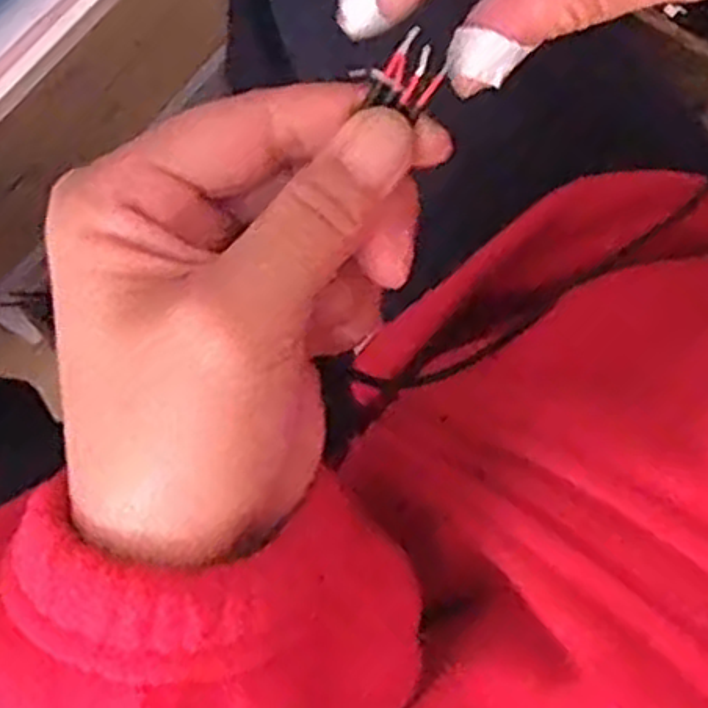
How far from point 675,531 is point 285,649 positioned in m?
0.09

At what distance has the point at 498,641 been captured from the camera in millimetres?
243

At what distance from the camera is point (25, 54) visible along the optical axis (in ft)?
1.39

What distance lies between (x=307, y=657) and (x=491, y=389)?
11.6 centimetres

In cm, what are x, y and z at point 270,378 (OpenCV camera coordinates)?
(-1.7, 0.4, 20.4)

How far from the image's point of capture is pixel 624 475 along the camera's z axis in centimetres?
24.4

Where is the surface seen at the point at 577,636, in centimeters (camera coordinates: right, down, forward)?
(4.8, 5.9, 22.7)

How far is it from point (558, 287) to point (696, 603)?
218 mm

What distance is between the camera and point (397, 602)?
0.25 meters

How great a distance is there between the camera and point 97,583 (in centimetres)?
20.8

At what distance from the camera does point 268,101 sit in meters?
0.22

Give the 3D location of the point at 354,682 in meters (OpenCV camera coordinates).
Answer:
(0.000, 0.070, 0.232)

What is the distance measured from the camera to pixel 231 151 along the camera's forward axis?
219 millimetres

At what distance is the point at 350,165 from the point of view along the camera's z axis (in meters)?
0.21

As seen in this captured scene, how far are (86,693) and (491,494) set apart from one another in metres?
0.11

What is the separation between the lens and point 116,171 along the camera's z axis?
0.688ft
